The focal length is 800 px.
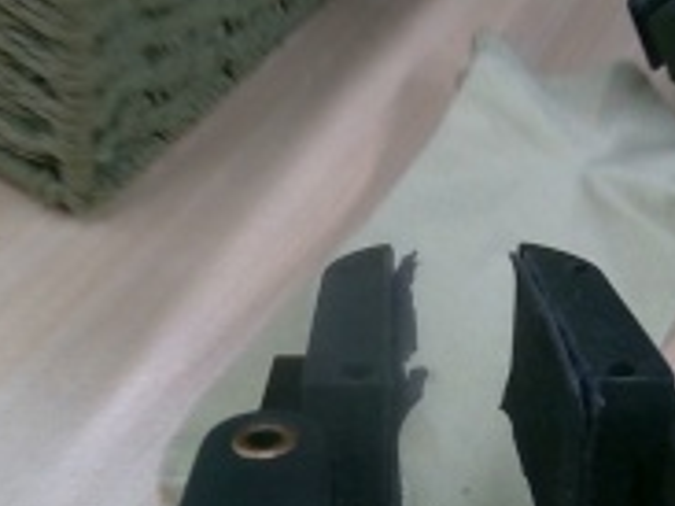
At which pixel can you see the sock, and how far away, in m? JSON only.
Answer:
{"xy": [558, 168], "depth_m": 0.223}

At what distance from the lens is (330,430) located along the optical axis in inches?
2.96

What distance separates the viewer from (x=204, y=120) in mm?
208

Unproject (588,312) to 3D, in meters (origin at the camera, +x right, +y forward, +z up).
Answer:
(0.028, 0.087, -0.007)

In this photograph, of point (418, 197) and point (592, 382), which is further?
point (418, 197)

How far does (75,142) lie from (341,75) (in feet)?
0.304

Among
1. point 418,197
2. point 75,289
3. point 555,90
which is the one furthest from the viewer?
point 555,90

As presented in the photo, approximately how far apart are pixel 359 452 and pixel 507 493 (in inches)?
3.79

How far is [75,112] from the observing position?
0.156 m

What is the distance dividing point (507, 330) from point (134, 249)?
87mm

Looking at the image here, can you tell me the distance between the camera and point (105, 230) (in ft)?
0.592

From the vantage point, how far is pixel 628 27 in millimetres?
289

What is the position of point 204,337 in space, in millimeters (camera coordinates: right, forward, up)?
(-28, 170, -18)

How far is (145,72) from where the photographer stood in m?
0.171

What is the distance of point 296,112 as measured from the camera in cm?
21.8

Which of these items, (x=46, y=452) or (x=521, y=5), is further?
(x=521, y=5)

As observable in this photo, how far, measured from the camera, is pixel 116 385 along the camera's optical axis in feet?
0.520

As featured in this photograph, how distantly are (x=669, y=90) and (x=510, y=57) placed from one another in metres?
0.069
